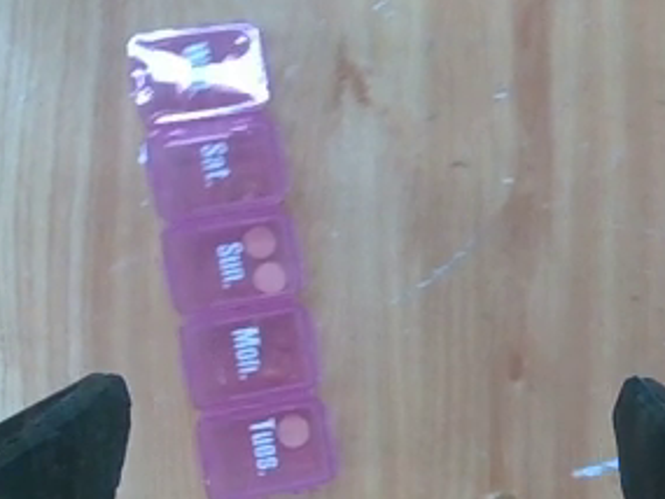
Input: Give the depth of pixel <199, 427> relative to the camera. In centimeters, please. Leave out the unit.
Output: 27
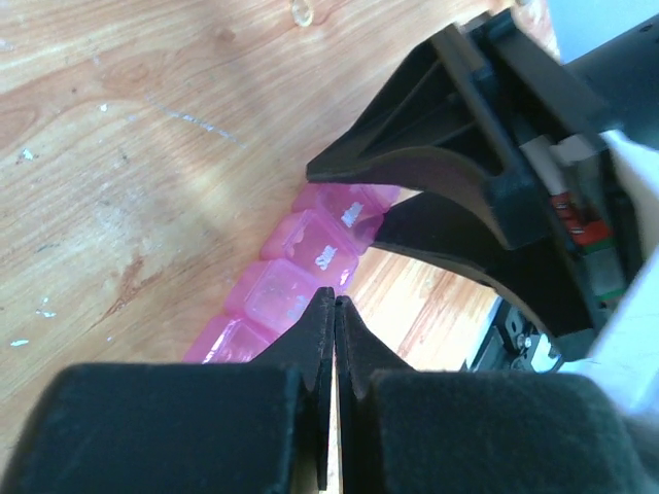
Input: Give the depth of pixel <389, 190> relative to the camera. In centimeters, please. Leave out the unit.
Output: 21
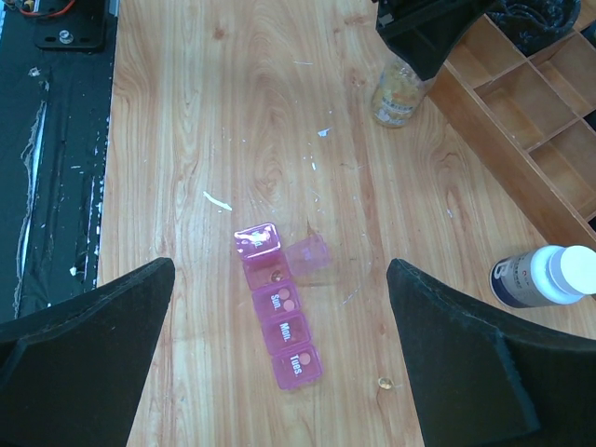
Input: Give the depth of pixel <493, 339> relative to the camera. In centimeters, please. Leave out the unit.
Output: 7
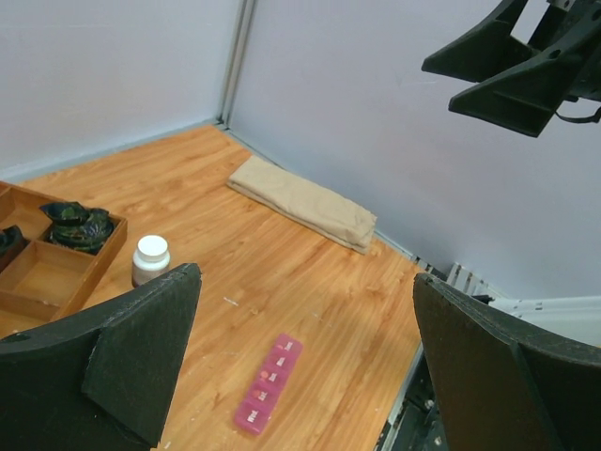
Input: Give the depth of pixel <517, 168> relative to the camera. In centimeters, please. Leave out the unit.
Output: 73
